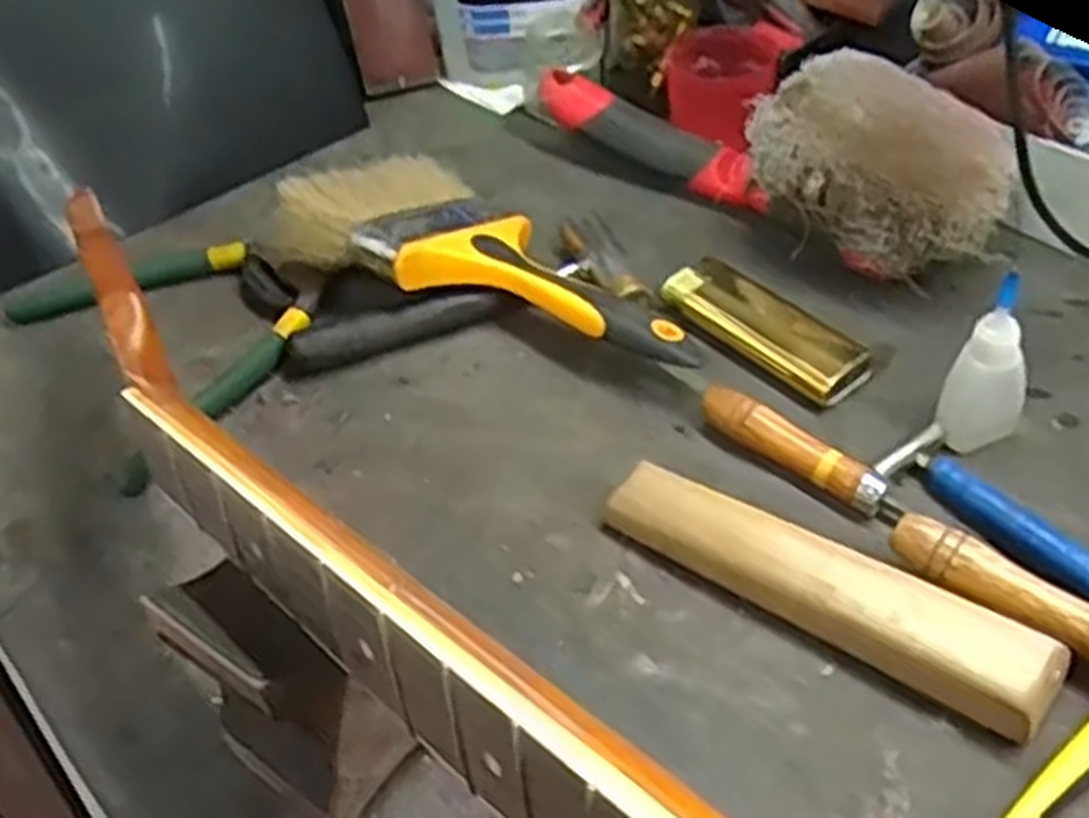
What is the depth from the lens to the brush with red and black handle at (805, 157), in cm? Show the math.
Opposite edges: (546, 71), (962, 259)
True size across the view: about 24.5 cm
Apparent size = sqrt((962 - 546)^2 + (259 - 71)^2) = 457 px
Focal length: about 1080 px
Depth = focal length * true size / apparent size = 1080 * 24.5 / 457 = 57.9 cm
